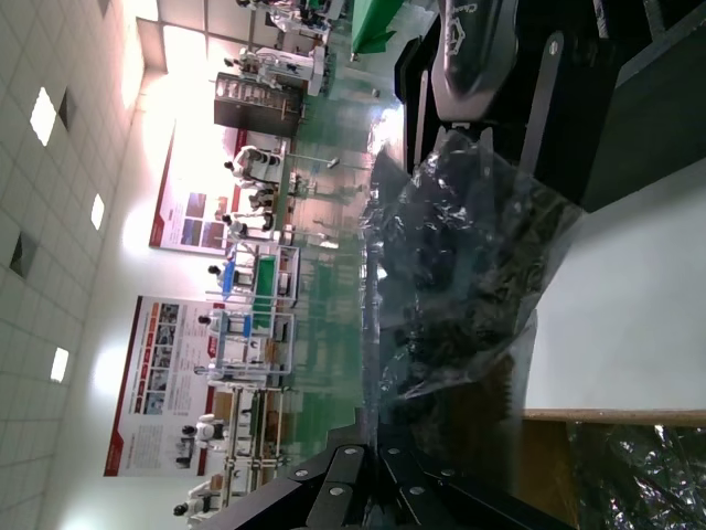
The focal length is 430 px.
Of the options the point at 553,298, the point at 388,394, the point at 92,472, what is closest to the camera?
the point at 388,394

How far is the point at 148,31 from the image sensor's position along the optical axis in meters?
6.89

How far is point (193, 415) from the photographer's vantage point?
6.01 meters

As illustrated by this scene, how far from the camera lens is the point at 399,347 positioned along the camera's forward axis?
15.0 cm

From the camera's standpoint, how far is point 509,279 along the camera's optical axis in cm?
15.1

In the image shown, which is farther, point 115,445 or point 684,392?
point 115,445

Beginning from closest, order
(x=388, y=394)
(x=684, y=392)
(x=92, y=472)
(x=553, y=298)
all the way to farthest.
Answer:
(x=388, y=394) → (x=684, y=392) → (x=553, y=298) → (x=92, y=472)

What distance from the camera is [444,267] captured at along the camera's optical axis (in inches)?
5.98

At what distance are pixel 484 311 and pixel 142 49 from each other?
8406 mm

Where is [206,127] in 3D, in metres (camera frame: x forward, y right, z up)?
(7.073, -2.348, 2.219)

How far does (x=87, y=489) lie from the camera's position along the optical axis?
18.786ft

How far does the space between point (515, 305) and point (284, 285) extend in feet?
18.86

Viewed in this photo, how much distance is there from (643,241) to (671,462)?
0.20m

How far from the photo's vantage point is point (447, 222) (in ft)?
0.50

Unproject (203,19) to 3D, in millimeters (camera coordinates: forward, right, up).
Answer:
(6801, -2323, 3861)

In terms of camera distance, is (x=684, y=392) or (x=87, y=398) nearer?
(x=684, y=392)

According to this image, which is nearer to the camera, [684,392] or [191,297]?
[684,392]

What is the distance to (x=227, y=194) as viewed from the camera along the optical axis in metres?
6.91

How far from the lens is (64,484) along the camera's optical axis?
5.68 metres

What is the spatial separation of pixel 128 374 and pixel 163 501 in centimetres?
180.0

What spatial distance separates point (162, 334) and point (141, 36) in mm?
4759

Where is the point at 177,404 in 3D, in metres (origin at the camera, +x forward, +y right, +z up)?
(6.015, -2.416, -1.978)

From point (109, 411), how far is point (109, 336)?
1.03m
